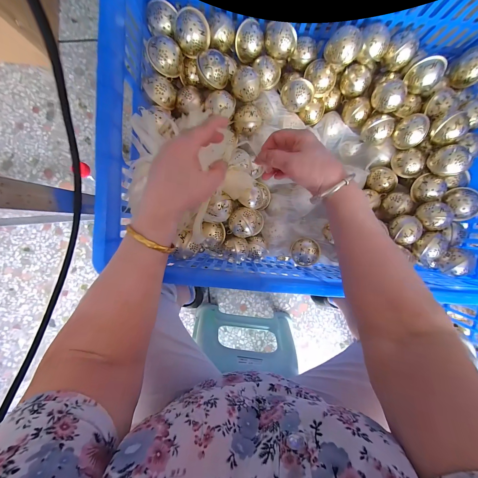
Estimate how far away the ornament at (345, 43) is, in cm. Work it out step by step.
Edges: (343, 26), (343, 66)
Physical span ≈ 7.1 cm
Span in the image = 66 - 26 = 40 px
Focal length ≈ 230 px
Depth = focal length · physical span / span in the image = 230 · 7.1 / 40 = 40.8 cm
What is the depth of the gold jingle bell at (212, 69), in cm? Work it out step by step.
Edges: (212, 49), (212, 89)
Physical span ≈ 7.0 cm
Span in the image = 89 - 49 = 40 px
Depth = focal length · physical span / span in the image = 230 · 7.0 / 40 = 40.2 cm
